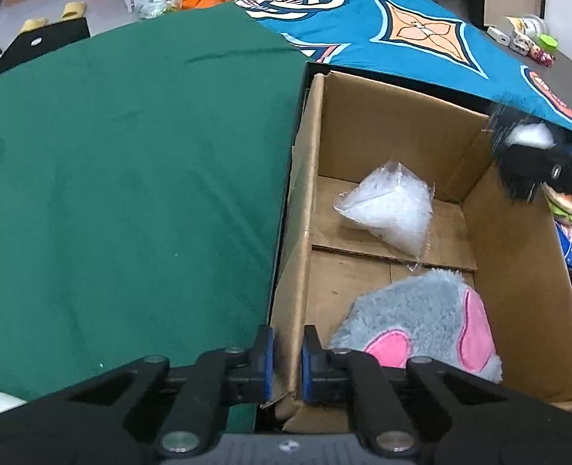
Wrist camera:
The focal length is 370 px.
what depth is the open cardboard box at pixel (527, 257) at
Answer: 19.5cm
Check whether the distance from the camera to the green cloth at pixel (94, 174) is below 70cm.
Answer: yes
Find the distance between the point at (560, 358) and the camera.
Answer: 14.7cm
